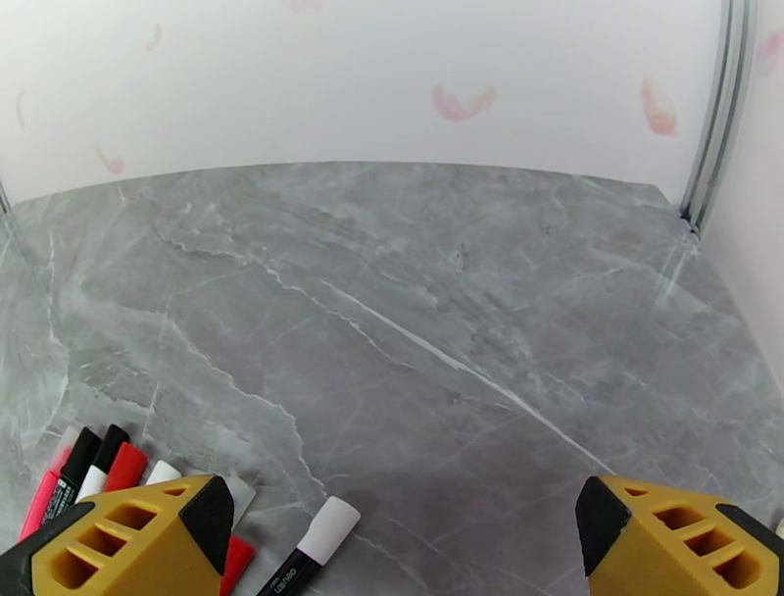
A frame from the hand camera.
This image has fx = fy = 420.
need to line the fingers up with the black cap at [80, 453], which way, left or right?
Pretty sure it's left.
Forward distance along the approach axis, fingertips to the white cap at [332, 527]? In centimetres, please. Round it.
4 cm more.
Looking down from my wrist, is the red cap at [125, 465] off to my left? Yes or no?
Yes.
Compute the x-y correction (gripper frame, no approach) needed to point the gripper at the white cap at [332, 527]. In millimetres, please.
The gripper should go 33 mm left and 77 mm down.
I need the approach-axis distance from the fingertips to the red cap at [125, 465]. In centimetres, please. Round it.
Something like 5 cm.
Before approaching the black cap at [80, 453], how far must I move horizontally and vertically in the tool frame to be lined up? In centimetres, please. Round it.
Move 19 cm left and 8 cm down.
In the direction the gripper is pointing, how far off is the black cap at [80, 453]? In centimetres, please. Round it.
About 5 cm along the axis.
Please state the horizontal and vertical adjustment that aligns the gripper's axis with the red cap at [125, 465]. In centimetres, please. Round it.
In the end effector's frame, pointing the fingers straight at the red cap at [125, 465] calls for a shift of 15 cm left and 7 cm down.
